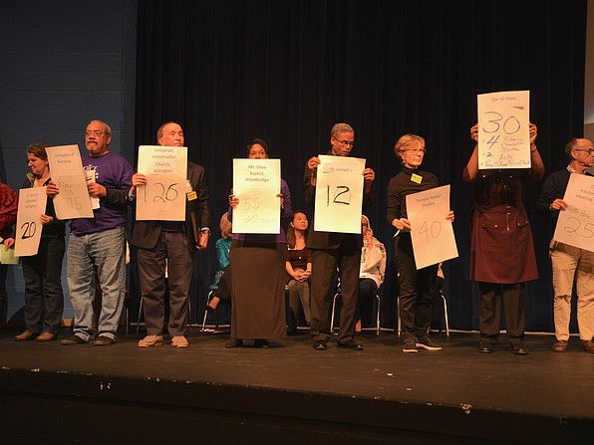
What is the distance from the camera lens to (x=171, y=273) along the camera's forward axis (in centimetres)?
471

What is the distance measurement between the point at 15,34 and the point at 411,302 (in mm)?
4768

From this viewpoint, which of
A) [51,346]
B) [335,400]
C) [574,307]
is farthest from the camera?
[574,307]

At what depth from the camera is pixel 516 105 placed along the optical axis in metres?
4.39

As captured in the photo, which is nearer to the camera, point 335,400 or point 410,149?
point 335,400

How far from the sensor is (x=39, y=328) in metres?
5.10

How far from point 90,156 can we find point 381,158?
313 cm

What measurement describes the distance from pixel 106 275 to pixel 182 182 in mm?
853

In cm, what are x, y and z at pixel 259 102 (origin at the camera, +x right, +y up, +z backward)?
(-39, 127, -725)

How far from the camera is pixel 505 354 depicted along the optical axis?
177 inches

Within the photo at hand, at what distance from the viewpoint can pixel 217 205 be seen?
23.8 ft

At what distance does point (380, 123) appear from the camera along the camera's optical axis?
6.95 meters

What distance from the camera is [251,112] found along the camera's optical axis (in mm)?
7238

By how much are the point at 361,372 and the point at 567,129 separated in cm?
409

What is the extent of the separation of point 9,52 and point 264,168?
366cm

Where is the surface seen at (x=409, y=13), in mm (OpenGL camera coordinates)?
(1125, 2099, -6883)

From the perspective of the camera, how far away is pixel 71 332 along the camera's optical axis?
19.2 feet

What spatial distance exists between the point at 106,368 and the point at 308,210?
12.4 ft

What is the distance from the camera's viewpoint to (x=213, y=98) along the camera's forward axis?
7300 mm

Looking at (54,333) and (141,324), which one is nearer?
(54,333)

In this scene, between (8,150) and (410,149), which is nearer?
(410,149)

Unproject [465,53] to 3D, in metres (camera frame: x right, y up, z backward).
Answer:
(1.67, 1.68, -6.80)

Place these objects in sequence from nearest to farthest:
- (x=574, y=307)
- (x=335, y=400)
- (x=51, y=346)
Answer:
(x=335, y=400), (x=51, y=346), (x=574, y=307)
